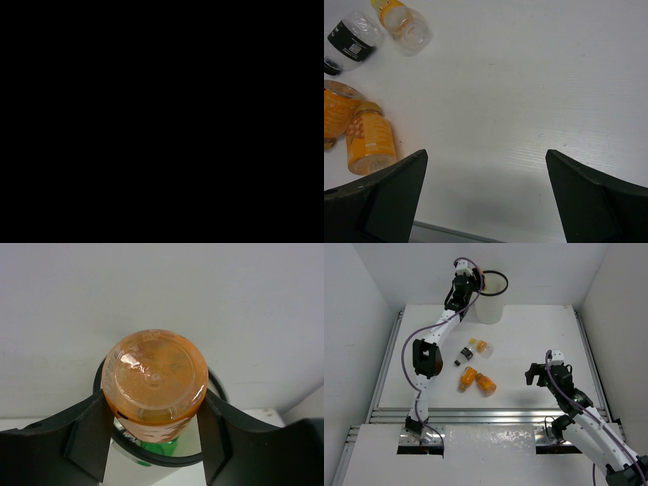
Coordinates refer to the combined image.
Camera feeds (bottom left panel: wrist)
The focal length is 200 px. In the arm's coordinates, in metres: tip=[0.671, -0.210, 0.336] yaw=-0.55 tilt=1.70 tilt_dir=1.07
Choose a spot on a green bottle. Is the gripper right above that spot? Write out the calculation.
Green bottle: at (159, 448)
Where the gripper would land: (155, 388)
Offset right in the picture ≈ 0.034 m
Offset up in the picture ≈ -0.002 m
Picture right, in the arm's axes = (cos(yaw), sin(yaw)) = (cos(-0.55), sin(-0.55)) = (0.853, -0.523)
Picture up, in the arm's axes = (-sin(yaw), cos(yaw)) = (0.523, 0.853)
Move = offset right * picture right + offset up * picture up = 0.034 * (0.853, -0.523) + (-0.002) * (0.523, 0.853) = (0.028, -0.019) m
Goal = tip + move = (0.671, -0.210) + (0.028, -0.019) = (0.699, -0.229) m
Distance to move = sqrt(0.028^2 + (-0.019)^2) = 0.034 m
Lined up (within 0.02 m)? 0.034 >= 0.02, so no
